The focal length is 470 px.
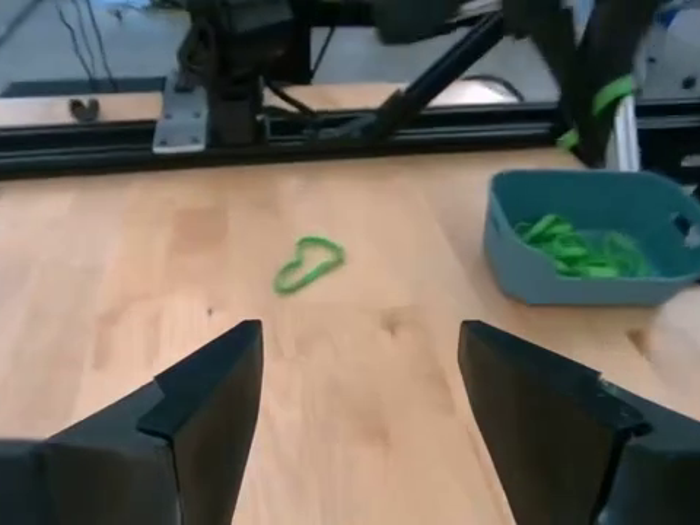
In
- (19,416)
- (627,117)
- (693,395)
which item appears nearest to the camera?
(19,416)

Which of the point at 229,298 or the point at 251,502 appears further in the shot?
the point at 229,298

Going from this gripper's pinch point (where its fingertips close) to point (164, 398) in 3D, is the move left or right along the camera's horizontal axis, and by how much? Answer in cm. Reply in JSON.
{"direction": "left", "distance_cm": 3.0}

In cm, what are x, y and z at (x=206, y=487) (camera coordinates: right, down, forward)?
(-2.1, 3.3, 6.8)

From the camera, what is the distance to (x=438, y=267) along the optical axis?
38.6cm

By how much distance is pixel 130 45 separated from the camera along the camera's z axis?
110.32 inches

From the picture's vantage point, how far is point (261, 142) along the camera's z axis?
471 millimetres

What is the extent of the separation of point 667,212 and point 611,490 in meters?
0.399

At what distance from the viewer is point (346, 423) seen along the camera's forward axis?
11.13 inches

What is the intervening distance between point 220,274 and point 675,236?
0.356 meters

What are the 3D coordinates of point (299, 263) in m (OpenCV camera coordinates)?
(-0.041, 0.001, 0.379)

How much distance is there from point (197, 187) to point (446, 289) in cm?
25.1

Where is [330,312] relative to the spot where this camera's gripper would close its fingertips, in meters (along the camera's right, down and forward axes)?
(-0.018, 0.017, 0.235)

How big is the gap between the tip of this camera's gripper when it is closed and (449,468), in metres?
0.193

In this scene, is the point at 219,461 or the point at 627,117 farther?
the point at 627,117

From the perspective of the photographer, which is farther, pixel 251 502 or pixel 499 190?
pixel 499 190

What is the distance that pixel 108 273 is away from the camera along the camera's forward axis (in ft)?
1.171

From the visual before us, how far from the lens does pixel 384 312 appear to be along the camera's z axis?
34.9 centimetres

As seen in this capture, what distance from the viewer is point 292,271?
1.220 ft

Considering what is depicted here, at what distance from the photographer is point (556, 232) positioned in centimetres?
39.9

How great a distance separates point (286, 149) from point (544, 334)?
29.1 centimetres

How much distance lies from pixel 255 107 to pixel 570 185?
0.959ft

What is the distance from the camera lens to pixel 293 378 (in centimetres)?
30.3

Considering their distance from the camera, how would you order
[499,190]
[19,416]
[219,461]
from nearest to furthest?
[219,461] < [19,416] < [499,190]

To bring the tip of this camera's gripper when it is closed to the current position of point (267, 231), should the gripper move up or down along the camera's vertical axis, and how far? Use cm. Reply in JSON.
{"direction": "up", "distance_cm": 4.7}

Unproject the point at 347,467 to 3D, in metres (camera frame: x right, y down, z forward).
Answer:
(-0.002, 0.115, 0.264)

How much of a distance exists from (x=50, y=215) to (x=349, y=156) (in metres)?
0.288
